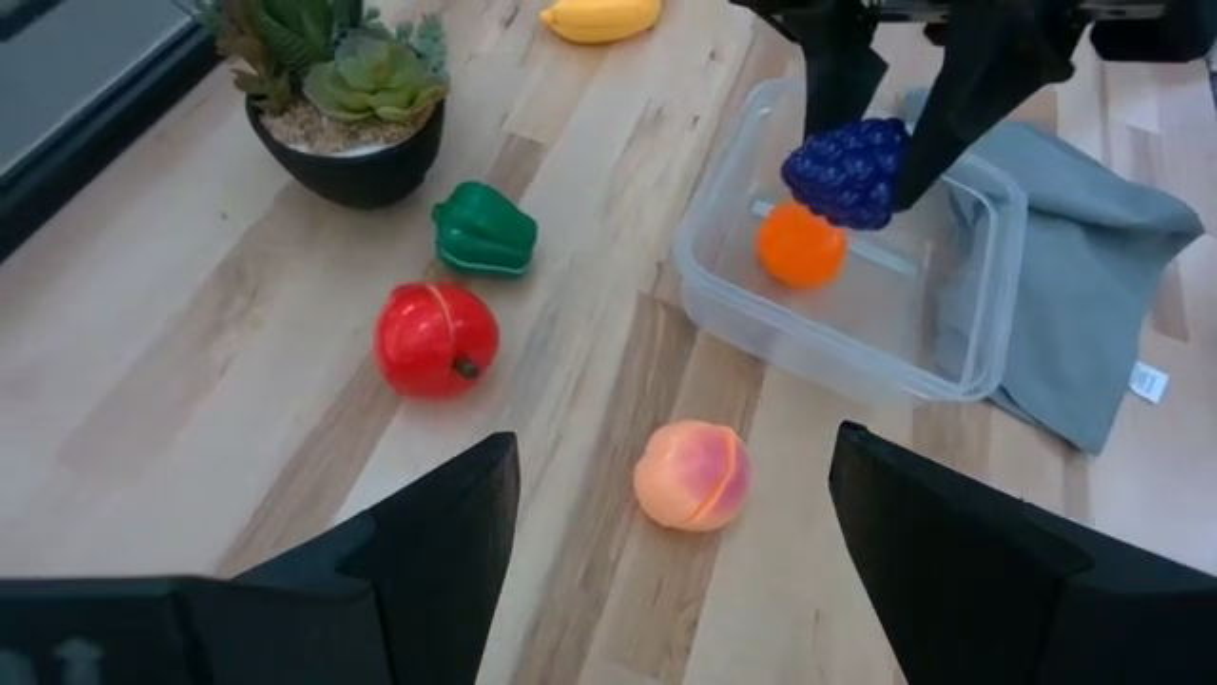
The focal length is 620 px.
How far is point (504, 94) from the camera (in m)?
0.428
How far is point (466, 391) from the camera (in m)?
0.323
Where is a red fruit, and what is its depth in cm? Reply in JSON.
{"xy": [438, 326], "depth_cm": 28.3}
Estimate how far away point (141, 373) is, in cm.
30.3
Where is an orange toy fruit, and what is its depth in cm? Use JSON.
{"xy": [695, 467], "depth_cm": 27.8}
